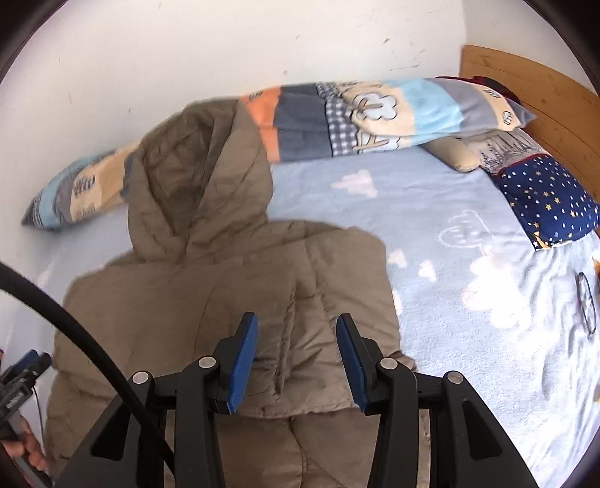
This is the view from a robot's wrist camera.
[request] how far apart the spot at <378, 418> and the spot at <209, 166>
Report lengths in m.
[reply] 0.408 meters.
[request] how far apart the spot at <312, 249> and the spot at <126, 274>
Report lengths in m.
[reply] 0.222 meters.
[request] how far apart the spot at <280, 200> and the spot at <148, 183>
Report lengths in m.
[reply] 0.244 meters.
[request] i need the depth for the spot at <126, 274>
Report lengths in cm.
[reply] 22.5 centimeters.
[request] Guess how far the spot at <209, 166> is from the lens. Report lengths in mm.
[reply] 353 millimeters.
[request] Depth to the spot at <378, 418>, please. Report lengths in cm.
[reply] 13.8 centimeters.
